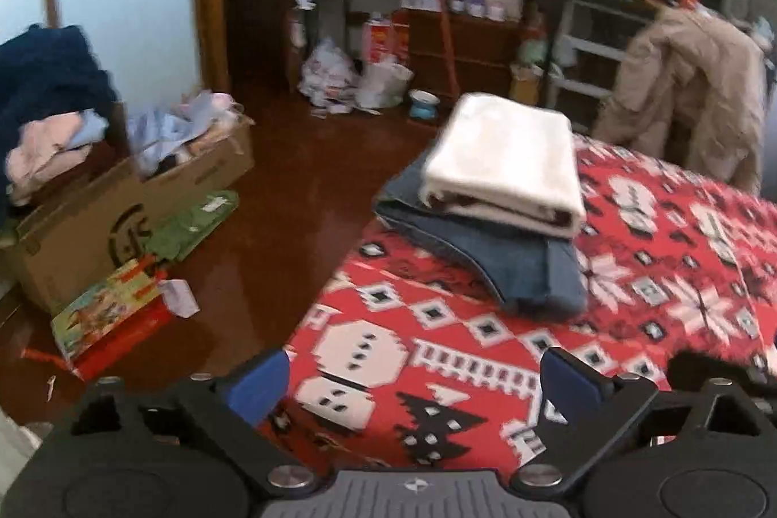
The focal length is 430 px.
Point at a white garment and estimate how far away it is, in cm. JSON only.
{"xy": [501, 153], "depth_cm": 39.2}
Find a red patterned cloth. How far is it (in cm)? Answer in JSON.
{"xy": [409, 369], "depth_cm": 28.3}
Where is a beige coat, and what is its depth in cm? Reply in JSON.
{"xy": [691, 70], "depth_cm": 96.4}
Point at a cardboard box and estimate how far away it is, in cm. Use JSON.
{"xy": [69, 245], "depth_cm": 76.0}
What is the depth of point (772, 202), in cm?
139.4
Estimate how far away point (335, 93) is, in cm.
192.5
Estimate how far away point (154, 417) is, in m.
0.073
